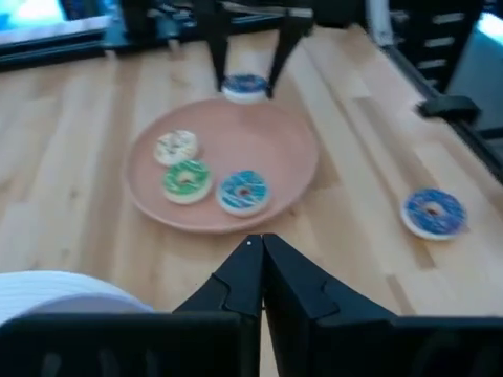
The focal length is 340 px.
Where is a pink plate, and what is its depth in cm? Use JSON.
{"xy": [255, 137], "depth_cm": 38.3}
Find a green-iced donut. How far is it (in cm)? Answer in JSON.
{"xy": [187, 178], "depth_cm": 33.4}
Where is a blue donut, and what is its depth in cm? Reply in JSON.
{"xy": [436, 213], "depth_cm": 28.5}
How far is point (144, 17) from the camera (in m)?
0.552
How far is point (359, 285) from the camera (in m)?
0.266
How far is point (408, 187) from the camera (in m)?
0.325
